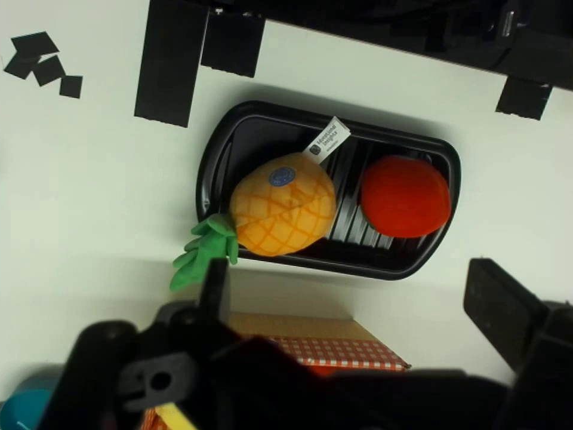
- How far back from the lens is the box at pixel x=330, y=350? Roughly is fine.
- It's about 17 in away.
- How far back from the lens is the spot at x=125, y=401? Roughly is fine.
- It's about 4 in away.
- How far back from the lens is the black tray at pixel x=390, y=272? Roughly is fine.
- It's about 19 in away.
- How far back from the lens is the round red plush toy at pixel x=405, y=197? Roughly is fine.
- It's about 15 in away.
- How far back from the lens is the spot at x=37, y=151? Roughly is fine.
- It's about 16 in away.
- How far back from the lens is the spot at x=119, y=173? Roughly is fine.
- It's about 17 in away.
